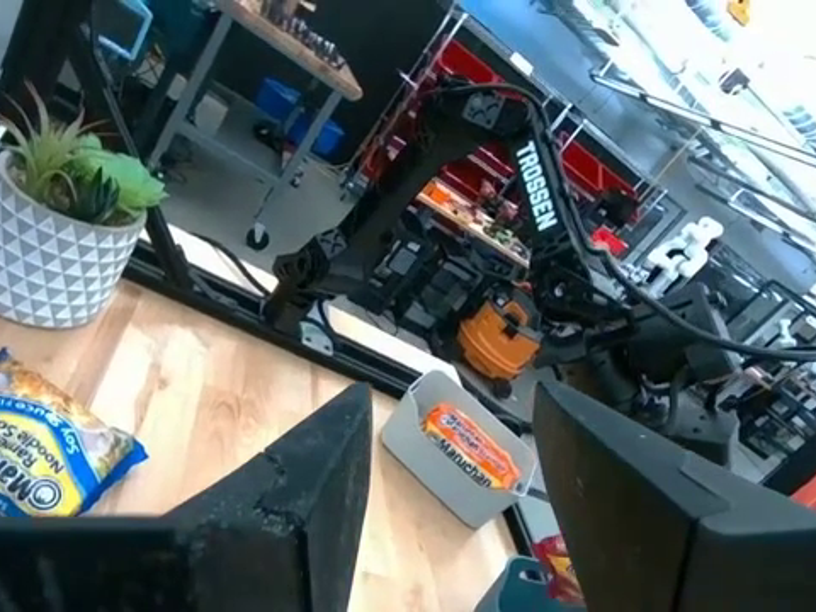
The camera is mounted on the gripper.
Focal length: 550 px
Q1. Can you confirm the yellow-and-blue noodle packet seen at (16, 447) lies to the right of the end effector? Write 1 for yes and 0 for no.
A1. 0

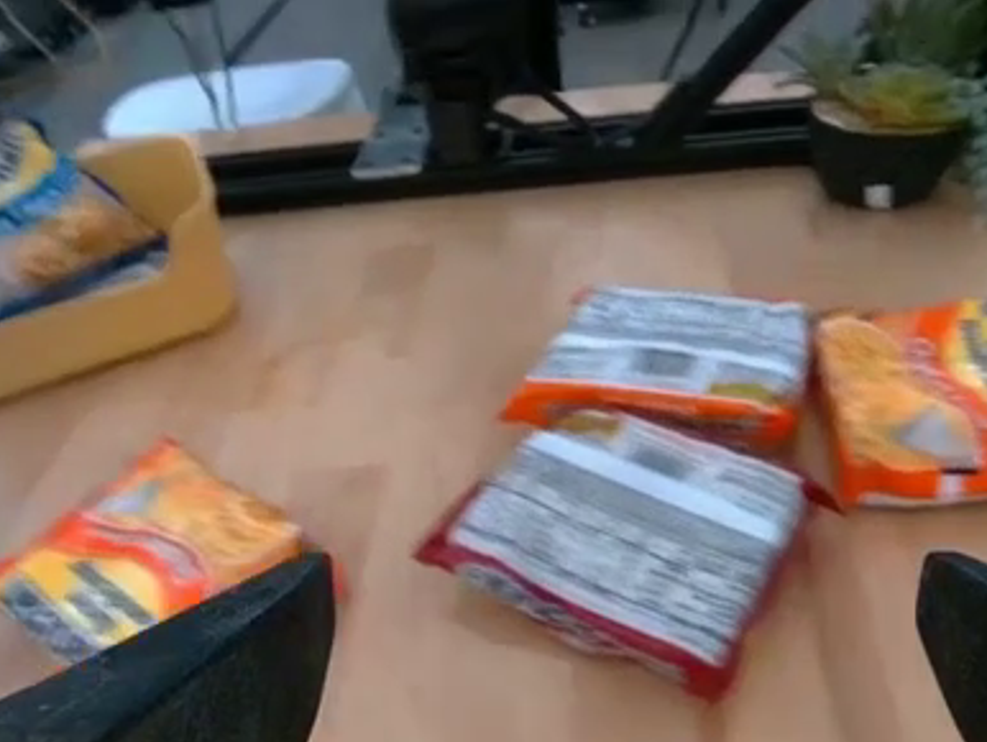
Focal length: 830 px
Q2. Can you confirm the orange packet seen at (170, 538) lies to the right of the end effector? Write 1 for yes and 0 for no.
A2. 0

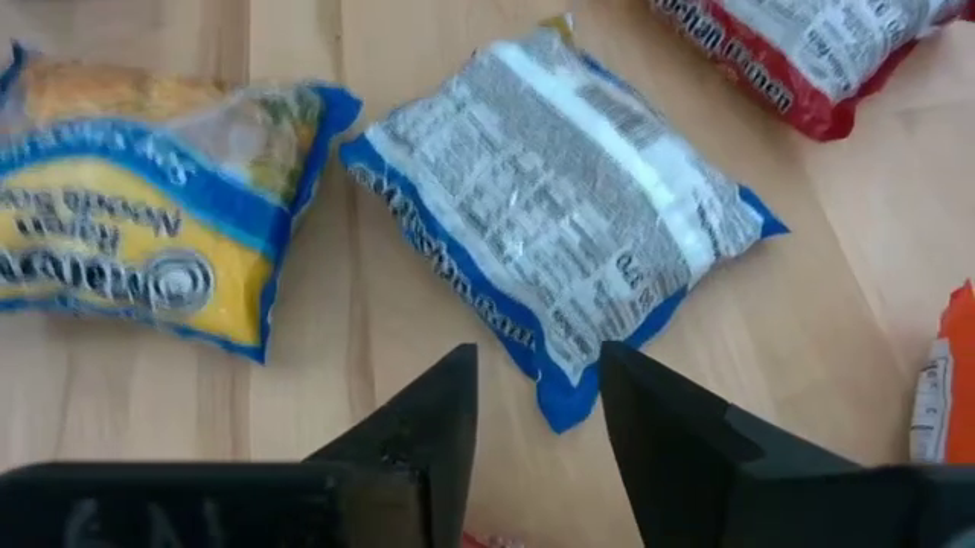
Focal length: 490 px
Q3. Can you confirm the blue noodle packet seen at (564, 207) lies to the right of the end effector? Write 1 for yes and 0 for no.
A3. 1

